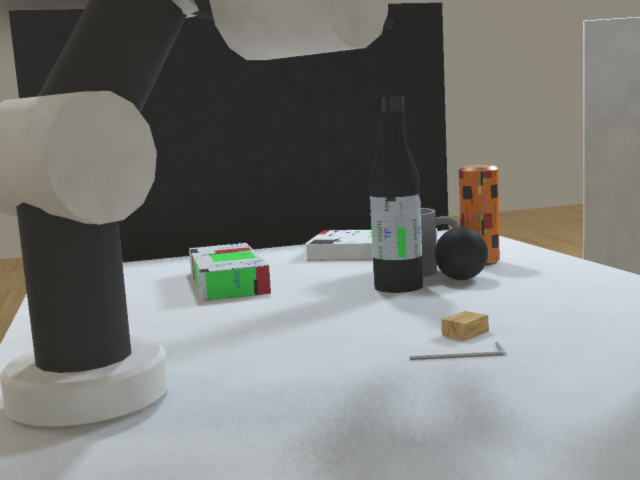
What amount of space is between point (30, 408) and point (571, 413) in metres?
0.39

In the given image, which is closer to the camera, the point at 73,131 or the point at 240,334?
the point at 73,131

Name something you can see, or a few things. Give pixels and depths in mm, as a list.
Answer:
- bottle (395, 206): 885 mm
- block (465, 325): 701 mm

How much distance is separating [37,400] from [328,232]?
0.74m

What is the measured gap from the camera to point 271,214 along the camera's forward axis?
138.1cm

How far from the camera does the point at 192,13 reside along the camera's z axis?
624 mm

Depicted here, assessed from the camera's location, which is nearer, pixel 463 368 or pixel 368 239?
pixel 463 368

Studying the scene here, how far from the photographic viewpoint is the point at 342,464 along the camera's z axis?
467 mm

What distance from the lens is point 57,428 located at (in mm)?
547

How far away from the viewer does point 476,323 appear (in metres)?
0.71

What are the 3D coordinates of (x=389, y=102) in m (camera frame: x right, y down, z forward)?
(0.081, -0.161, 0.880)

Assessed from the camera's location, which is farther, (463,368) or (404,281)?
(404,281)

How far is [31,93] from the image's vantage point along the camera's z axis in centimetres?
124.6

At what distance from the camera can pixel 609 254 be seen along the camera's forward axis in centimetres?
169.5

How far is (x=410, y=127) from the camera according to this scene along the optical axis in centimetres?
142.8

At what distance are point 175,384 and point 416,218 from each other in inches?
15.21

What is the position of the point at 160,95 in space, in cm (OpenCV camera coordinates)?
(-27.5, -24.9, 130.0)

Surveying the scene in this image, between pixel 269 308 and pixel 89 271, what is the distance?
0.33 meters
